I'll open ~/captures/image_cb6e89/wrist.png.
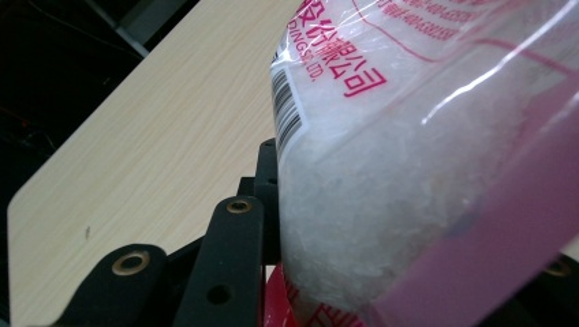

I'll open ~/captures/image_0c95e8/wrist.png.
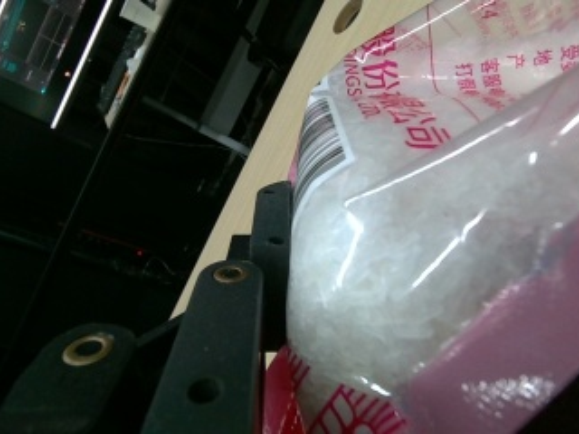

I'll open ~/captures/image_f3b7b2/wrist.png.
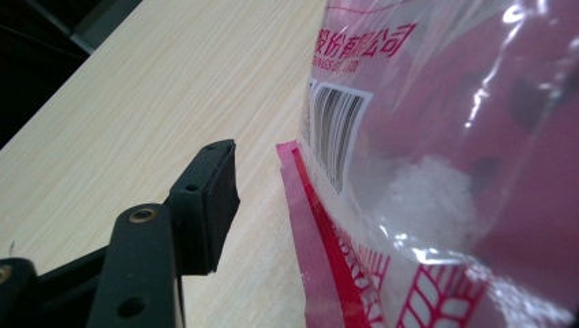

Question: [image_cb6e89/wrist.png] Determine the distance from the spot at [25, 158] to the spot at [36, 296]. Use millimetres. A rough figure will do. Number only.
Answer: 1229

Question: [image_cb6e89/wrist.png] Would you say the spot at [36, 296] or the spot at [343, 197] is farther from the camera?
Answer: spot at [36, 296]

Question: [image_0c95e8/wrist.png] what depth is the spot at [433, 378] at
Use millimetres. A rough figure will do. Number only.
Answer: 61

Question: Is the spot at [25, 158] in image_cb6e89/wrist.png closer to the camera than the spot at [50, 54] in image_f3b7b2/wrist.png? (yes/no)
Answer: yes

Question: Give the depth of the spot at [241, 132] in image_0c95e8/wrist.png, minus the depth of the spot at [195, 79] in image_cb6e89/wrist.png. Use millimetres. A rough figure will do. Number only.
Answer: 1365

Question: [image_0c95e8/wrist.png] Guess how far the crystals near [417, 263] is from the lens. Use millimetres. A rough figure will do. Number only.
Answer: 63

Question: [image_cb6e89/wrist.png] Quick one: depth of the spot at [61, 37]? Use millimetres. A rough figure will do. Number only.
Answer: 1333

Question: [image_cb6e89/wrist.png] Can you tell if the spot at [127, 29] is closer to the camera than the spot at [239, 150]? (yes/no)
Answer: no

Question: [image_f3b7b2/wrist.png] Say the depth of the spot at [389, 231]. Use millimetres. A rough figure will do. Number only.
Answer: 65

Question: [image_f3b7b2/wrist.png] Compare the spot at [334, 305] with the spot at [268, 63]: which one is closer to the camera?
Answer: spot at [334, 305]

